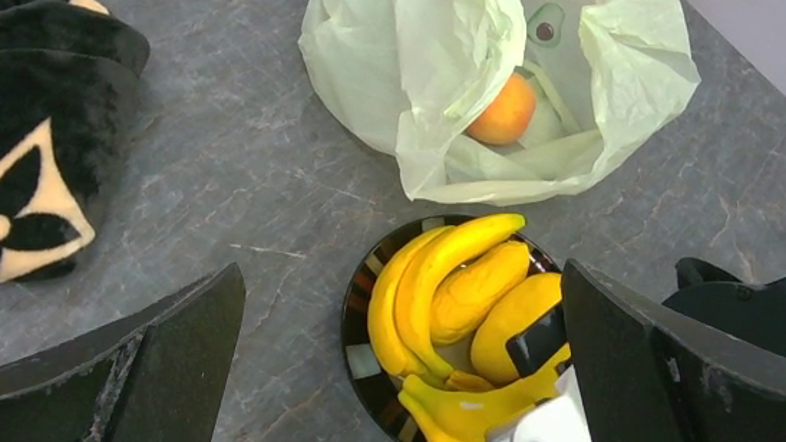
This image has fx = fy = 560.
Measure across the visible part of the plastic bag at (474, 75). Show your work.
Real span ~ 36.4 cm
Edge pixels: (315, 88), (692, 59)
Span in pixels = sqrt((692 - 315)**2 + (88 - 59)**2) = 378 px
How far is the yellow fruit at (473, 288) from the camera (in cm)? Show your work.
Real span ~ 4.1 cm
Edge pixels: (457, 272), (492, 306)
Span in pixels = sqrt((492 - 457)**2 + (306 - 272)**2) = 49 px
Depth = focal length * real span / span in pixels = 560 * 4.1 / 49 = 46.9 cm
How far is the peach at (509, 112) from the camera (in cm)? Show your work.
Real span ~ 7.2 cm
Edge pixels: (485, 143), (531, 87)
Span in pixels = sqrt((531 - 485)**2 + (143 - 87)**2) = 72 px
Depth = focal length * real span / span in pixels = 560 * 7.2 / 72 = 56.0 cm
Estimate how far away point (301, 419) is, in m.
0.444
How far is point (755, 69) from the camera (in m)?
0.799
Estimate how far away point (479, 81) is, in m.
0.364
